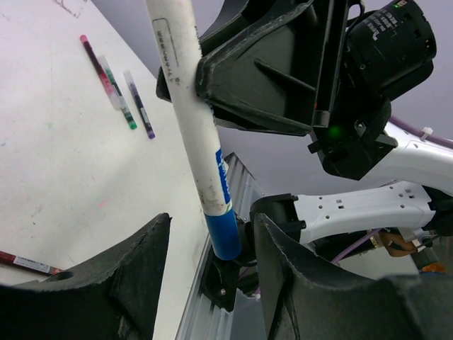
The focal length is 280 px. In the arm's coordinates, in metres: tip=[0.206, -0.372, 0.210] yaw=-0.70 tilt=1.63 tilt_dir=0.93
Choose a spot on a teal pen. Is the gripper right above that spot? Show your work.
Teal pen: pixel (124, 109)
Spot straight below the gripper: (42, 312)
Gap right in the image ≈ -0.018 m, ignoring height (the point only appears right of the landing spot because of the viewpoint)
Gap up in the image ≈ 0.310 m
Image right, in the arm's axes = (cos(yaw), sin(yaw)) = (cos(-0.70), sin(-0.70)) = (0.765, -0.644)
Image up, in the arm's axes = (-sin(yaw), cos(yaw)) = (0.644, 0.765)
Move = gap right * image right + gap up * image up = -0.018 * (0.765, -0.644) + 0.310 * (0.644, 0.765) = (0.186, 0.249) m
New position = tip + move = (0.206, -0.372) + (0.186, 0.249) = (0.392, -0.123) m
Distance to move = sqrt(0.186^2 + 0.249^2) = 0.311 m
Lined up (within 0.02 m)? 0.311 >= 0.02, so no
